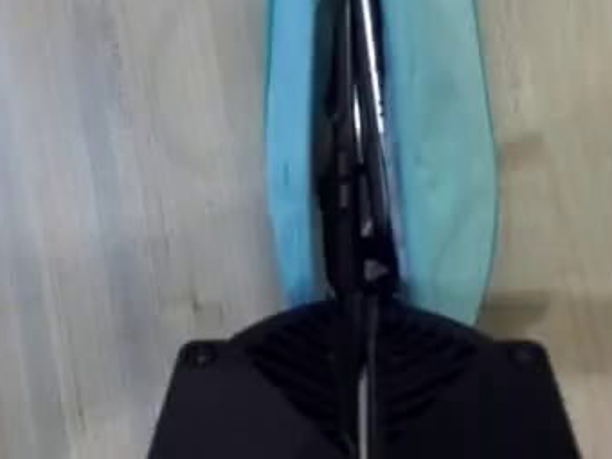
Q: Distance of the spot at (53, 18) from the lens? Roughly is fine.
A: The camera is 324 mm from the spot at (53, 18).
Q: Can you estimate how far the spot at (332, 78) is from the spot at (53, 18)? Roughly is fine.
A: The distance is about 172 mm.
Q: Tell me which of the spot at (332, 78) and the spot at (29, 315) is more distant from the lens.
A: The spot at (29, 315), by depth.
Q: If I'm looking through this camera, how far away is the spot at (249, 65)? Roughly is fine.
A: Around 307 mm.
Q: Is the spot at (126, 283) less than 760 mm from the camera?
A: yes
